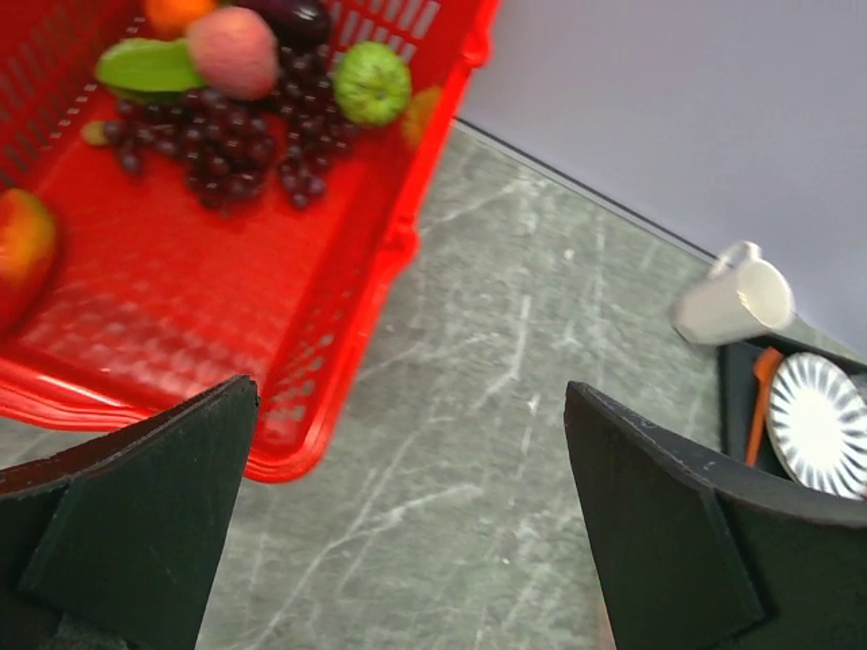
Say how far the tool tip is from the green fruit at (371, 77). 0.413 meters
